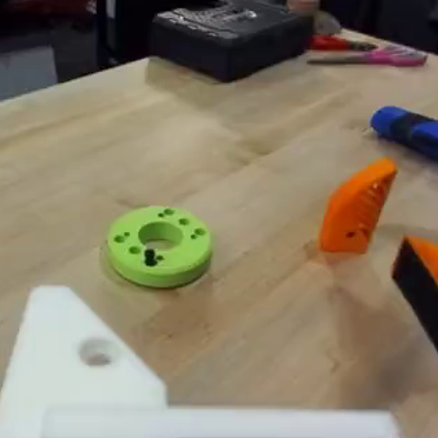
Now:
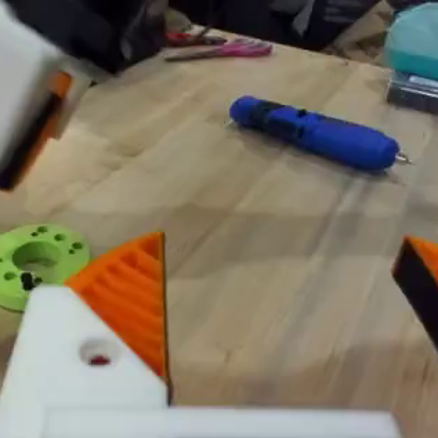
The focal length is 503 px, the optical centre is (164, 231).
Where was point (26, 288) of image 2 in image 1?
[148, 263]
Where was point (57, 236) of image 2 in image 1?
[181, 220]
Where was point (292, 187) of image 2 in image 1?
[430, 206]
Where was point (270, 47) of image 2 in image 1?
[424, 58]
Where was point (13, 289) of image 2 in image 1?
[135, 263]
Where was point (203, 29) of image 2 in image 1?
[353, 34]
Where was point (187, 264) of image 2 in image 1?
[304, 268]
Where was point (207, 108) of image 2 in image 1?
[347, 114]
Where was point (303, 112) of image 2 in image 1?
out of view
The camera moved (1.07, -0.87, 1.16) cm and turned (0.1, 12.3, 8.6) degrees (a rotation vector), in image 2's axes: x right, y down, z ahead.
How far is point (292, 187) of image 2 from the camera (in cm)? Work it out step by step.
Same point in image 1: (430, 206)
Lens distortion: small
With the camera's turn undone = (430, 206) rotated by (-0.1, -12.3, -8.6) degrees = (299, 180)
Disparity in x = 299 - 292 = 7 px, too small to triangulate
Estimated depth ≈ 54.6 cm
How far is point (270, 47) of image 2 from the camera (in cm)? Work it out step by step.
Same point in image 1: (424, 58)
Lens distortion: small
With the camera's turn undone = (424, 58) rotated by (-0.1, -12.3, -8.6) degrees = (274, 46)
Disparity in x = 274 - 270 = 4 px, too small to triangulate
Estimated depth ≈ 89.5 cm
